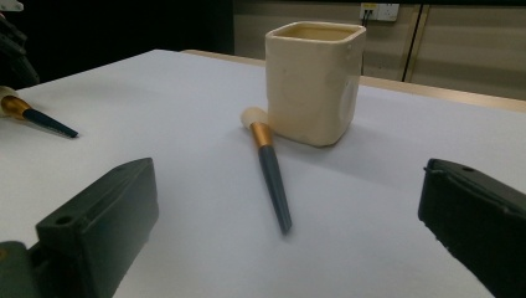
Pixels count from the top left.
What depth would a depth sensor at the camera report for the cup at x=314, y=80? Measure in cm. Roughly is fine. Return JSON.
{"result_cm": 24}
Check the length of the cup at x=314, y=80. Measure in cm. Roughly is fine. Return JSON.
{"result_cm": 13}
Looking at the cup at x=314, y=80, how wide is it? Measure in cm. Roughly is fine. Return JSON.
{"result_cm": 9}
